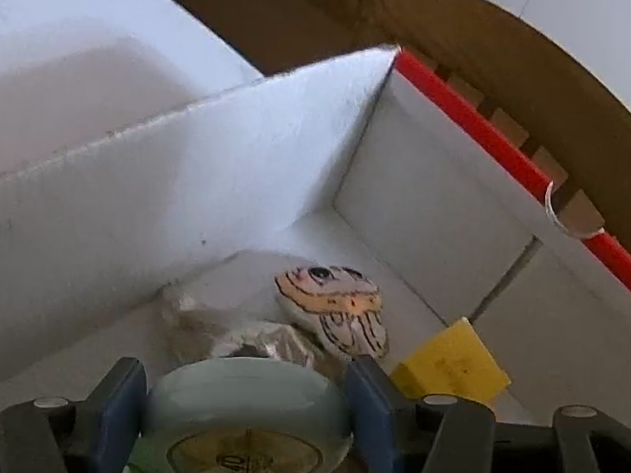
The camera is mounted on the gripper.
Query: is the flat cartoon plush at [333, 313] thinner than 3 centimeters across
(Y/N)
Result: N
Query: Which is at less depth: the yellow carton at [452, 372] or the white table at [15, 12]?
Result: yellow carton
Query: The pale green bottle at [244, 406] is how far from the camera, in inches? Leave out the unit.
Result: 4.9
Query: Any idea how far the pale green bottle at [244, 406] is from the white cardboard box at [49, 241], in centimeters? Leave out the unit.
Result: 11.6
